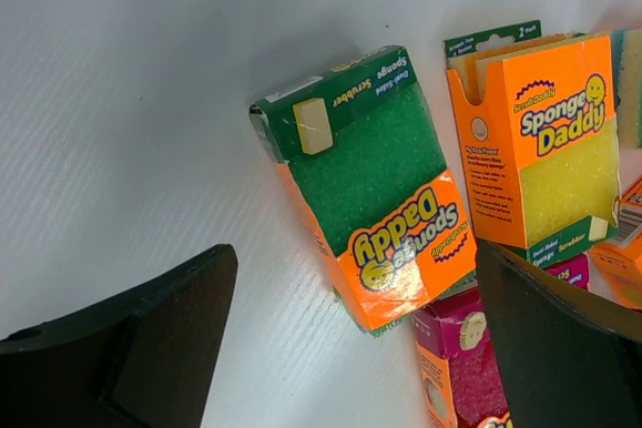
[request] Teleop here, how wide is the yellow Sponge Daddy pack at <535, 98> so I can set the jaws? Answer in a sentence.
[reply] I'd estimate 0.083 meters.
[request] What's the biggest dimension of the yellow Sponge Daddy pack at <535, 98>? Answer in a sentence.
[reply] It's about 0.140 meters long.
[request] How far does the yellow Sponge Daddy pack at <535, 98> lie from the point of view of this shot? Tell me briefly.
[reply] Somewhere near 0.214 meters.
